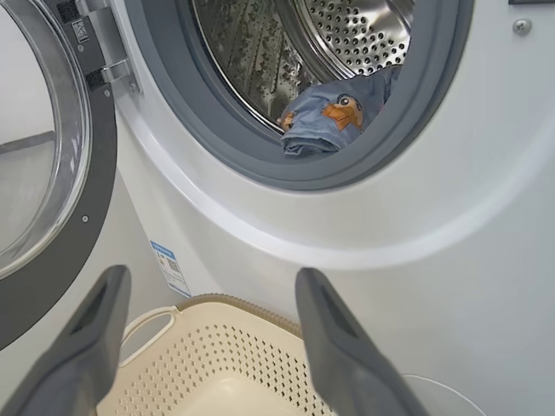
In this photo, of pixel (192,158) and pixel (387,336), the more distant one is pixel (192,158).
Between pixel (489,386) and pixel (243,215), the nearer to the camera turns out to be pixel (489,386).
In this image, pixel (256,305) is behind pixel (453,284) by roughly 8.0in.
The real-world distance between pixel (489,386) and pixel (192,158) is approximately 13.8in.
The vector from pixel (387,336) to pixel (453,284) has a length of 4.1in.
